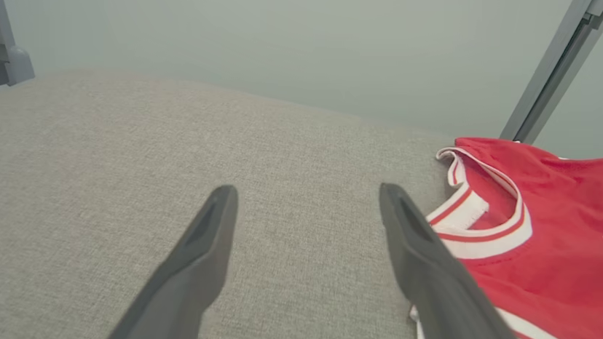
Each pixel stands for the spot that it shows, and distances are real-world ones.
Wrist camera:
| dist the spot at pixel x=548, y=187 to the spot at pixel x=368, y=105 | 40.0 cm. |
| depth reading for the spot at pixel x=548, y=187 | 29.7 cm. |
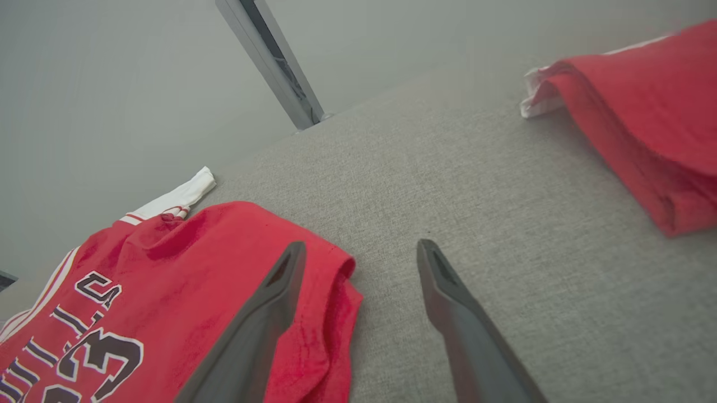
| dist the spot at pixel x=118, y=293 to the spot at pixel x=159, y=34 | 45.6 cm. |
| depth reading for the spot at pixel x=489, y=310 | 12.1 cm. |
